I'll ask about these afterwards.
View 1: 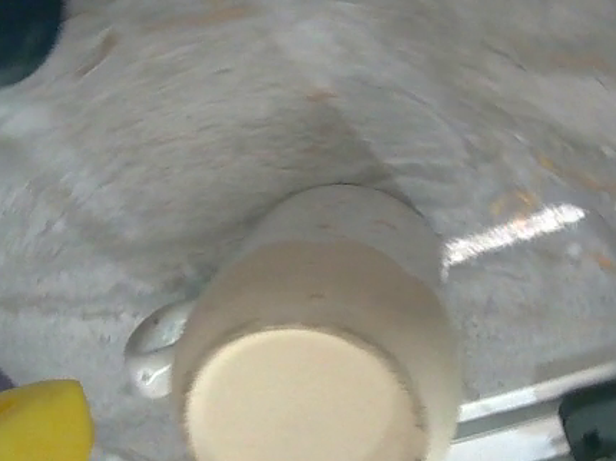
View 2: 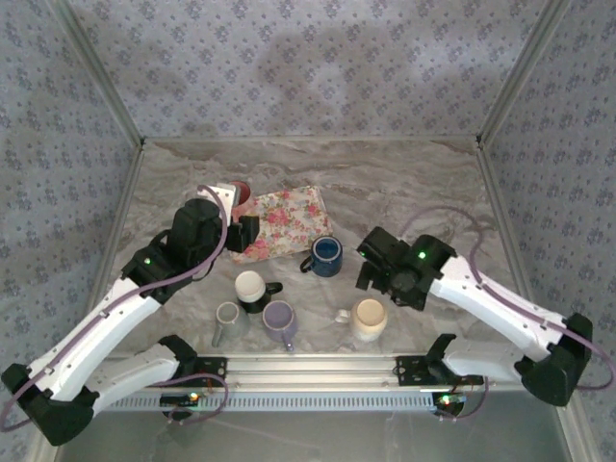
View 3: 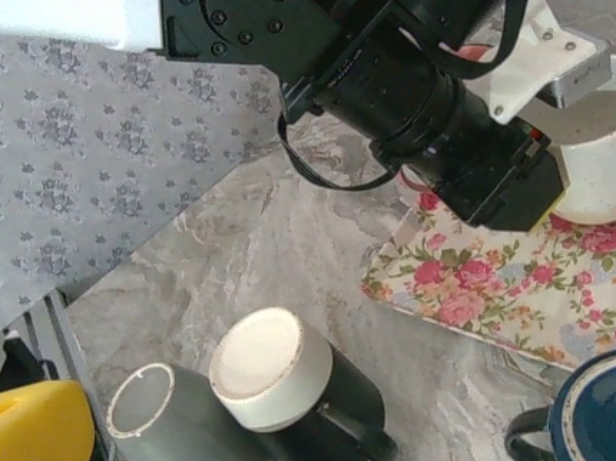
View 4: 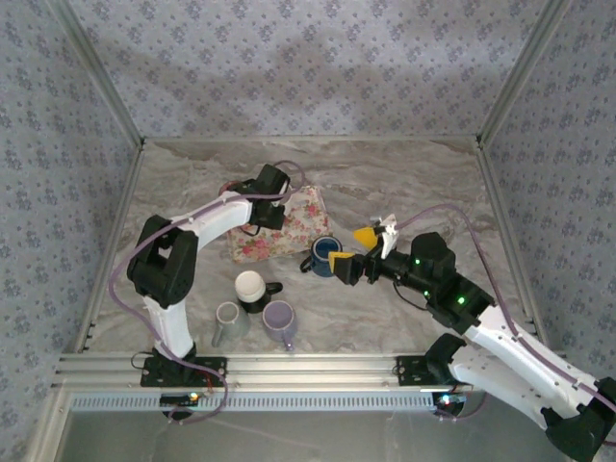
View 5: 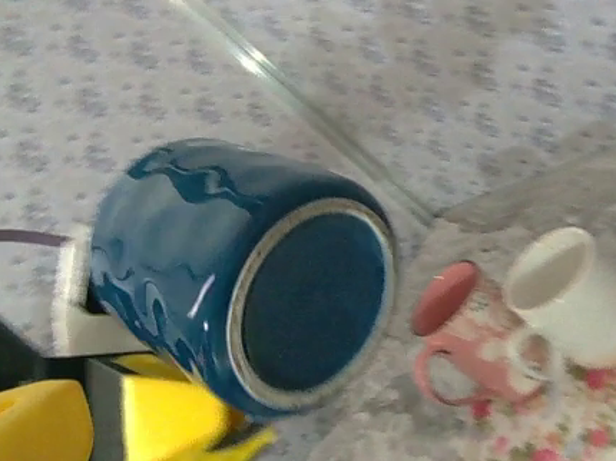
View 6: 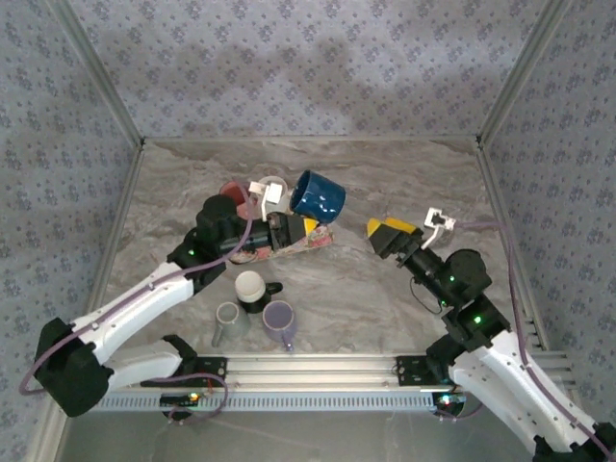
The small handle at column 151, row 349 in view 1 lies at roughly 0.212 metres from the camera.
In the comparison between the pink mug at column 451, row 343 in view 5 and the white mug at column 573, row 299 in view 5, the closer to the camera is the white mug.
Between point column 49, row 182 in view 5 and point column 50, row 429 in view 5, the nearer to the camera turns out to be point column 50, row 429 in view 5.
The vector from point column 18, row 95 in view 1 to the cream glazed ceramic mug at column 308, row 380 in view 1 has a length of 0.179 metres.
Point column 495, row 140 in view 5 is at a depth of 0.809 metres.
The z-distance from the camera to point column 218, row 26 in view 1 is 0.214 metres.
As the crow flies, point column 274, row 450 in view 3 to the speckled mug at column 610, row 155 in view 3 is 0.284 metres.
